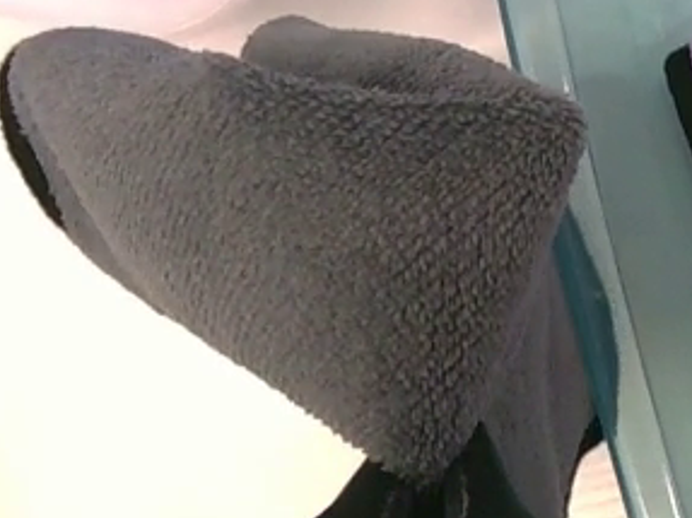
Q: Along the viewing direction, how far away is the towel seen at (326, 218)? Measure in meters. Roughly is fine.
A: The estimated depth of the towel seen at (326, 218) from the camera is 0.13m.
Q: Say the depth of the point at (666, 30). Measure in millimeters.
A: Along the camera's viewing axis, the point at (666, 30) is 297mm out.
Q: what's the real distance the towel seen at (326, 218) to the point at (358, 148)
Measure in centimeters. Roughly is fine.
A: Straight-line distance, the towel seen at (326, 218) to the point at (358, 148): 1cm.
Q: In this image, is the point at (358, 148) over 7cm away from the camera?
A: Yes
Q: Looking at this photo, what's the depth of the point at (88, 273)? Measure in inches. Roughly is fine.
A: Looking through the camera, the point at (88, 273) is about 15in away.
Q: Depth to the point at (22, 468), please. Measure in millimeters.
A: Relative to the camera, the point at (22, 468) sits at a depth of 409mm.
